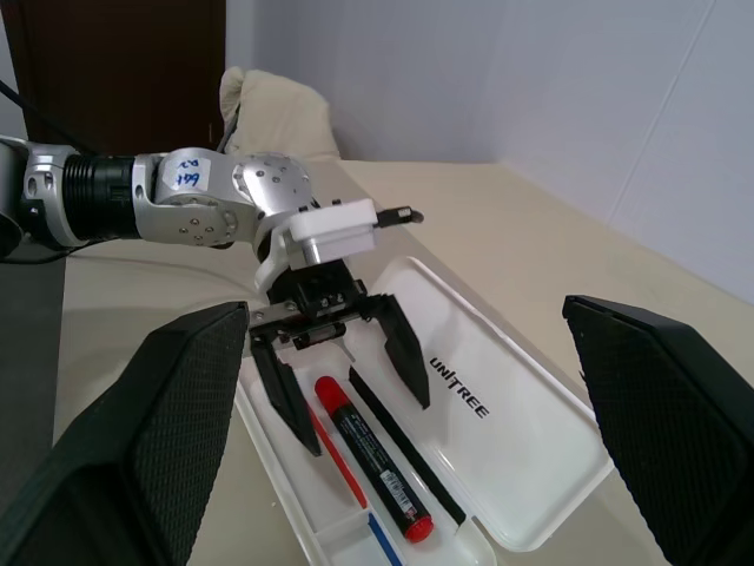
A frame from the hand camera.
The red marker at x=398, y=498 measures 1.8cm across.
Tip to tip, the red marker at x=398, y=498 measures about 13.1cm.
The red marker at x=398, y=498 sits 27.7cm from the camera.
